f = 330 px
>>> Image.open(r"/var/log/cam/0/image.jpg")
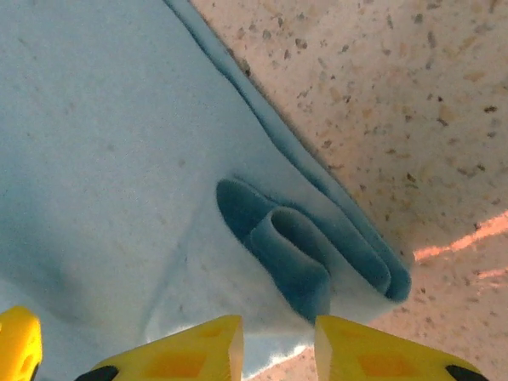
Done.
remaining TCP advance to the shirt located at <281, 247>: 2.4 centimeters
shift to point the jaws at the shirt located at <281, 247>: Right by 0.1 centimeters; up by 1.2 centimeters
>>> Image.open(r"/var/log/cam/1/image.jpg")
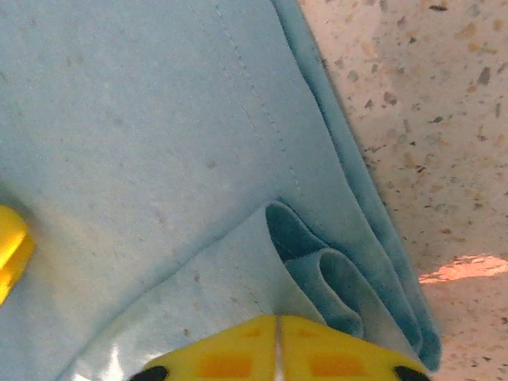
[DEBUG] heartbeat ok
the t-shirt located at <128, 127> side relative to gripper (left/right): Left
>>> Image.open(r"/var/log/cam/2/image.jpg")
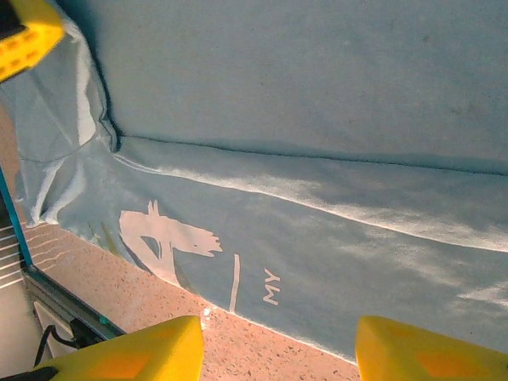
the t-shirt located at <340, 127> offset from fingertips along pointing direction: 9.6 centimeters
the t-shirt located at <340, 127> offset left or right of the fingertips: Right by 3.1 centimeters
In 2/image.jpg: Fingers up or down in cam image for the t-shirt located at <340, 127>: Up
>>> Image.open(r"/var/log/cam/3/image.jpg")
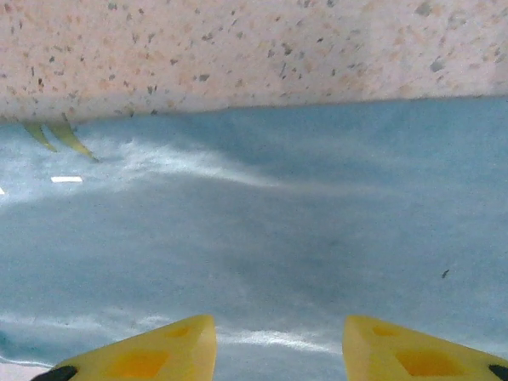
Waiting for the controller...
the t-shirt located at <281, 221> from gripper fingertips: 5.1 centimeters
